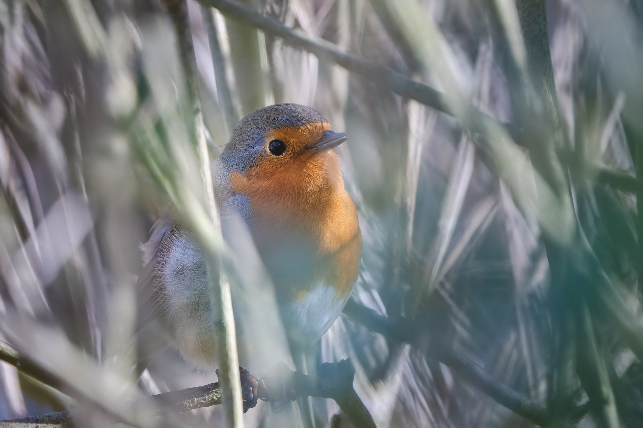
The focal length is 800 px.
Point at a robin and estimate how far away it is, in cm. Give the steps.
Location: (278, 225)
Edges: (181, 354), (333, 131)
Size in pixels = sqrt((333 - 181)**2 + (354 - 131)**2) = 270 px
True size ~ 9.5 cm
Depth = focal length * true size / size in pixels = 800 * 9.5 / 270 = 28.1 cm
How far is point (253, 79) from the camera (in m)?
0.306
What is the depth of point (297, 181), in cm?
28.1
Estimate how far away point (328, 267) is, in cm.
27.1
